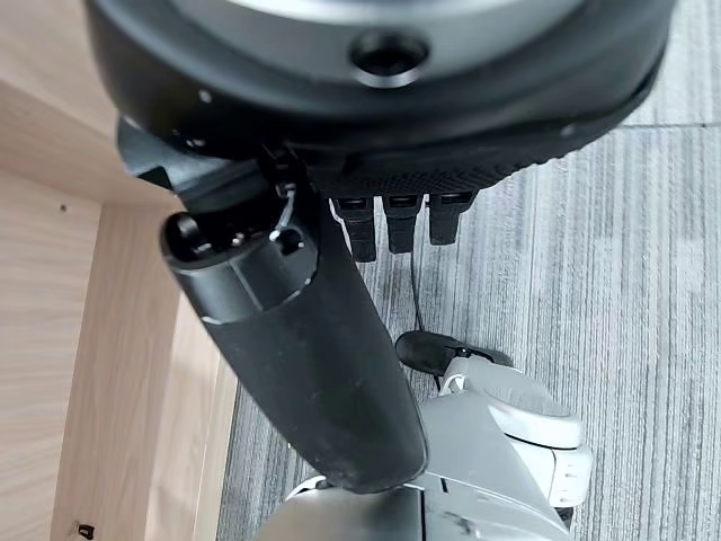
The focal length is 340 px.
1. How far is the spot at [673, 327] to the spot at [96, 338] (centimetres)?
98.1 centimetres.
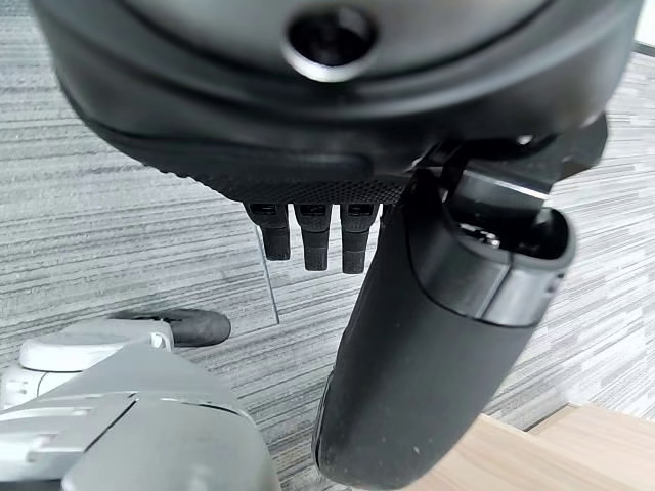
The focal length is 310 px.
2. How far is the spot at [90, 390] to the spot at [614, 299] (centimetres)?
150.5 centimetres.
